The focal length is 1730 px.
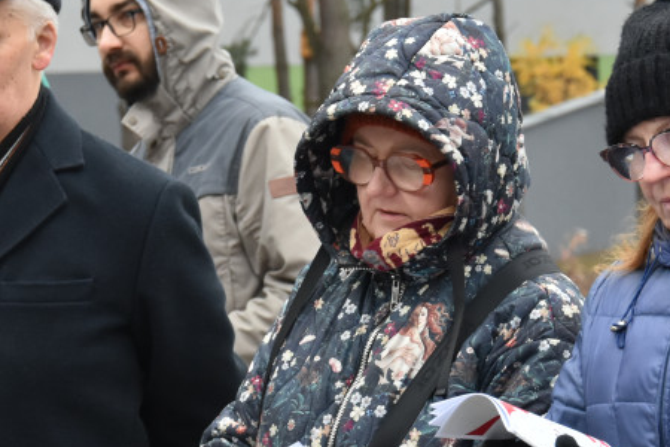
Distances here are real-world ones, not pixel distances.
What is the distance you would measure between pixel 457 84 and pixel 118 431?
1.17m

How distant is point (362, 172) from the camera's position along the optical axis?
3.06 m

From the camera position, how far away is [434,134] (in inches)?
114

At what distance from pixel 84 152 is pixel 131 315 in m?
0.39

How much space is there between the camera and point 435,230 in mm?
2981

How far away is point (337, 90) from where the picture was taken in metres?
3.08

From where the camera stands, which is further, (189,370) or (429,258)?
(189,370)

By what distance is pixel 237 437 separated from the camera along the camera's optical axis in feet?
10.5

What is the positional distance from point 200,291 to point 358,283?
0.70 m

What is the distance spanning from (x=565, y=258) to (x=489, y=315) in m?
20.1

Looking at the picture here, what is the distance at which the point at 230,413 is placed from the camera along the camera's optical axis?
127 inches

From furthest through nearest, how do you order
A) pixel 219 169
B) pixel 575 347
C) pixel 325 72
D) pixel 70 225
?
pixel 325 72, pixel 219 169, pixel 70 225, pixel 575 347

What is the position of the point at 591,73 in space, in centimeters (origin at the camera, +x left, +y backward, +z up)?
(-522, -3547, 304)

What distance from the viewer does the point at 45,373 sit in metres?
3.57

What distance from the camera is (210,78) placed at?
5215 millimetres

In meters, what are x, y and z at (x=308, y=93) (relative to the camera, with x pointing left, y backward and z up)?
(0.38, -25.20, 1.89)

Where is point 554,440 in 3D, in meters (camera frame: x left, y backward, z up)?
(-0.29, -2.32, -0.29)

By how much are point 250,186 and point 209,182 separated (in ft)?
0.47

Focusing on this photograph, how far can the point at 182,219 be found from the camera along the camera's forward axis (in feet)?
12.3

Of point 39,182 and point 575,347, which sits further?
point 39,182

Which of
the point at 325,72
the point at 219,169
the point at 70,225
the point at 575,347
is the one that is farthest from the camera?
the point at 325,72

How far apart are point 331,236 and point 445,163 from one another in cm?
33
